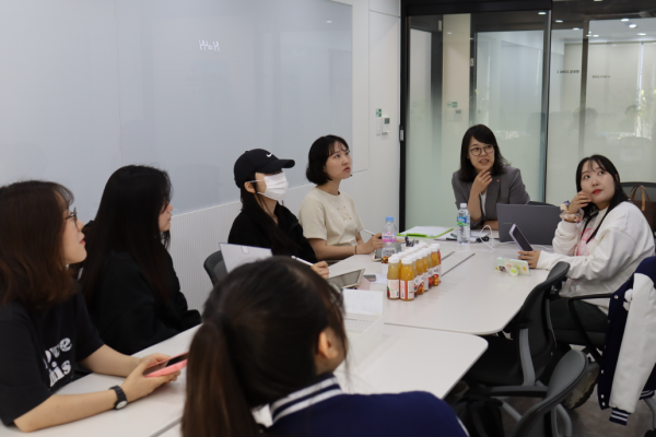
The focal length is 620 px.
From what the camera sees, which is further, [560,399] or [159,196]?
[159,196]

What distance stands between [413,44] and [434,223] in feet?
6.48

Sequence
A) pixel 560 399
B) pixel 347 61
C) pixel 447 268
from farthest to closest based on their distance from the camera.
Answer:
pixel 347 61, pixel 447 268, pixel 560 399

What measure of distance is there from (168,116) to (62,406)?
241 centimetres

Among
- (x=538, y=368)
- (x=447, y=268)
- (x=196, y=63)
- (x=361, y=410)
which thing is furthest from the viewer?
(x=196, y=63)

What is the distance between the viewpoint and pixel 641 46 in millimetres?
5891

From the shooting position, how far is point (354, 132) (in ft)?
19.6

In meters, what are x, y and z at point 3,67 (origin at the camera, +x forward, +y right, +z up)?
(2.78, -1.45, 0.68)

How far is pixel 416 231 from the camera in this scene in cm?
414

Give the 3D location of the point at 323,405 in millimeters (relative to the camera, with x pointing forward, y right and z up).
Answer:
(988, -8, -298)

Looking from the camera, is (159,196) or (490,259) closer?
(159,196)

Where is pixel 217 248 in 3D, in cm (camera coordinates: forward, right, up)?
(422, -75, -20)

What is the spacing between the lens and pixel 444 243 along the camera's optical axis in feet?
12.8

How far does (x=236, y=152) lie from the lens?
4324 millimetres

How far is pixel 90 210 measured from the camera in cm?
325

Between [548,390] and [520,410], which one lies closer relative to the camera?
[548,390]

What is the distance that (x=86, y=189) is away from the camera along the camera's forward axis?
3.22 meters

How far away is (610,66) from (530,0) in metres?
1.02

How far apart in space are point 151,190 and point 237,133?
6.88 ft

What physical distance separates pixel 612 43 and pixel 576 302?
3.90 meters

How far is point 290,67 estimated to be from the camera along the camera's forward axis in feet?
16.1

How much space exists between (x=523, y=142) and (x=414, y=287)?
14.1ft

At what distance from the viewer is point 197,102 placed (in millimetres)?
3930
